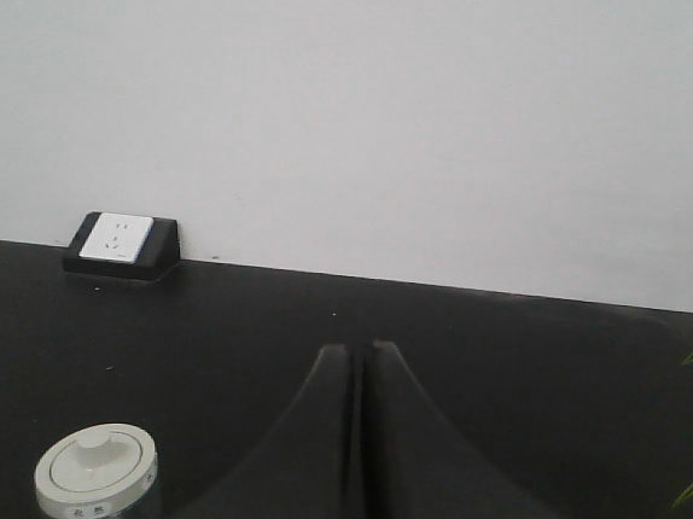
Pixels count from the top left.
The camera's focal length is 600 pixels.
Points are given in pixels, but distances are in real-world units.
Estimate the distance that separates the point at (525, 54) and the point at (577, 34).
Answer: 65 mm.
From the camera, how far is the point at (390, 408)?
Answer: 92 mm.
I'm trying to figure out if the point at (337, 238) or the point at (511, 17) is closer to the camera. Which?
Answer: The point at (511, 17).
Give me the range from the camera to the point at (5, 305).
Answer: 812 mm.
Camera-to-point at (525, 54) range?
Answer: 758 mm.
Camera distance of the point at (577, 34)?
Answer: 738 mm.
